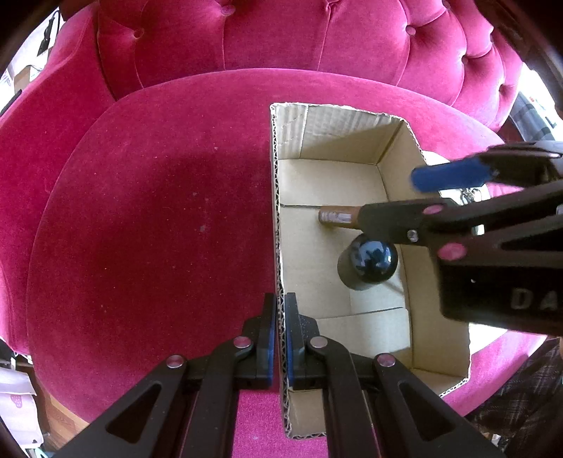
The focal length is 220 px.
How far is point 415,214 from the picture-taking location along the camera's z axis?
7.7 centimetres

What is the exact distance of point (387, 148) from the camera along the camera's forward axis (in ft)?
0.582

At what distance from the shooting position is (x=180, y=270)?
16.3 centimetres

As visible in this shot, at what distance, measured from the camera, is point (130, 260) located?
0.538 ft

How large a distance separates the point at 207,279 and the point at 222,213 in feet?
0.193

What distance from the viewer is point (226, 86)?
269mm

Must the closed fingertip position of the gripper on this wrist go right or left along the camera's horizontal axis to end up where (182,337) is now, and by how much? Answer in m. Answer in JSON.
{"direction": "left", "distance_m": 0.073}

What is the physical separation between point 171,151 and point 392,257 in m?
0.244

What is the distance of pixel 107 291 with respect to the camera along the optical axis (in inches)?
5.95

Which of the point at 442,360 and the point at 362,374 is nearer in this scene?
the point at 362,374

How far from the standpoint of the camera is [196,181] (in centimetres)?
19.6

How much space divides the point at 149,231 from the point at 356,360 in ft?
0.622

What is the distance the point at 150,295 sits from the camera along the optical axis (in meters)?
0.154

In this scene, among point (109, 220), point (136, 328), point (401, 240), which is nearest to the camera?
point (401, 240)

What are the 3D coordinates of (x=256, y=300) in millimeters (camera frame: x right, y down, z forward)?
(-17, 42, 158)

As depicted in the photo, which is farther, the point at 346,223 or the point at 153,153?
the point at 153,153

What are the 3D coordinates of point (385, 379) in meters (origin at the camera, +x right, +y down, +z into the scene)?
(0.035, 0.044, 0.054)

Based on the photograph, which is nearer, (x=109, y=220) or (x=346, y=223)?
(x=346, y=223)

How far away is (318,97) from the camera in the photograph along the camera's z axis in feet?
0.847

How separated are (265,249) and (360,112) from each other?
0.137 metres

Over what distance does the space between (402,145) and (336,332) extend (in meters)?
0.165

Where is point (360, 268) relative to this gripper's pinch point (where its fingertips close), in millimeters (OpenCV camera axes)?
(53, -18, 3)

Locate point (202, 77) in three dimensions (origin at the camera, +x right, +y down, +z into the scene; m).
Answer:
(-0.136, -0.296, 0.286)

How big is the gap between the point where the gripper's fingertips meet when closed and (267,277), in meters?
0.036

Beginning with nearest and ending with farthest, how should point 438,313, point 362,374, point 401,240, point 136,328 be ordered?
point 362,374 → point 401,240 → point 438,313 → point 136,328

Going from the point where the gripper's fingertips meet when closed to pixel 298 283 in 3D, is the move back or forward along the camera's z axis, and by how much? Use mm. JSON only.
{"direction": "forward", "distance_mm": 31}

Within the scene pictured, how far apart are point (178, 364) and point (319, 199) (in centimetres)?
16.5
